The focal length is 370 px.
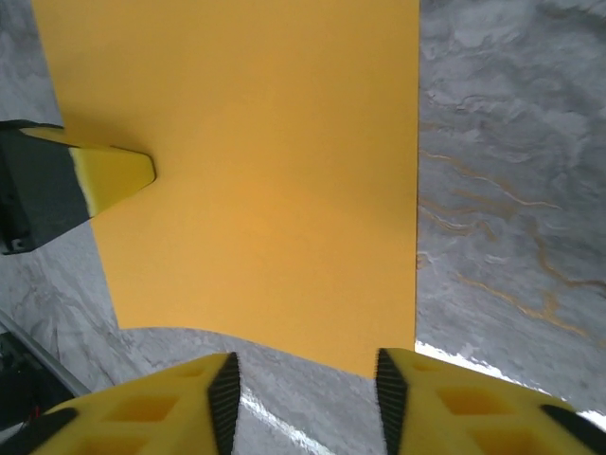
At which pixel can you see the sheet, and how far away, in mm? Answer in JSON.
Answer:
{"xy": [255, 171], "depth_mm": 193}

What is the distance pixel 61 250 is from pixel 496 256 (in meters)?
0.378

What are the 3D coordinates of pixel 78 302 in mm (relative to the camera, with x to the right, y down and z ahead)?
(-213, 71, 346)

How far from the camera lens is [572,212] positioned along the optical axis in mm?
117

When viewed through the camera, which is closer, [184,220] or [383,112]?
[383,112]

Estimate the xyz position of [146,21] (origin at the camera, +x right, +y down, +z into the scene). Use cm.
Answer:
(-9.1, -11.9, 21.0)

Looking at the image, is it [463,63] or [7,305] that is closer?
[463,63]

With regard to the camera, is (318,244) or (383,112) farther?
(318,244)

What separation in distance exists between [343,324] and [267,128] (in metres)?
0.103

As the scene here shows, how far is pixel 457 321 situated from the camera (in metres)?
0.142

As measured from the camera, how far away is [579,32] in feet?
0.365

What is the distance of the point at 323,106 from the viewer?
16.7 centimetres

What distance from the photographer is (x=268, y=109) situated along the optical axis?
185mm

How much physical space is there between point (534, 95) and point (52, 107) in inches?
15.01

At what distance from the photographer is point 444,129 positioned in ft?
0.450

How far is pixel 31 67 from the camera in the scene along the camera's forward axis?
0.354m

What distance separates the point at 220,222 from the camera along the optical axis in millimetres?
207
